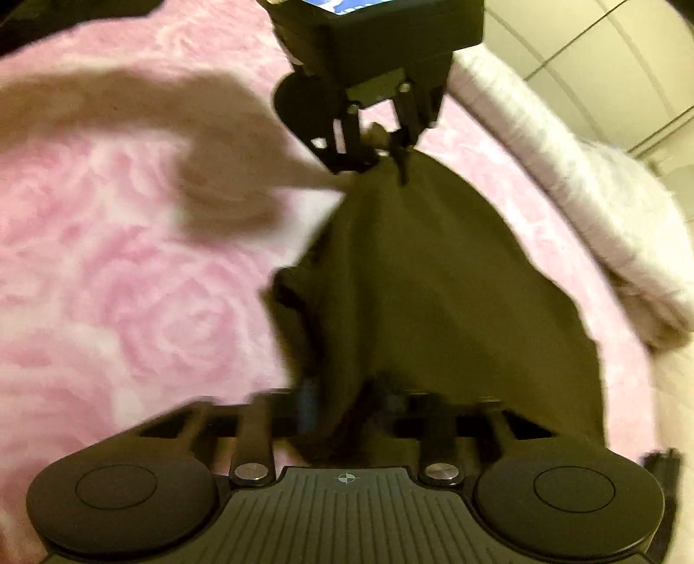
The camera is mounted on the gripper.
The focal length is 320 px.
Comparing how far the pink rose-patterned bedspread at (129, 282) and pixel (489, 493) are from the camera, the nearer is pixel (489, 493).
Comparing how far pixel (478, 185) and pixel (169, 183) are from the camera, the nearer is pixel (169, 183).
Comparing how far pixel (317, 257) and pixel (551, 166) are from the camera, the nearer is pixel (317, 257).
Looking through the camera, pixel (296, 91) is about 0.17 meters away.
From the viewpoint of this photo, pixel (222, 267) is 0.18 meters away.
The Euclidean distance from the pink rose-patterned bedspread at (129, 282) to pixel (489, 493) measures 0.18 meters.
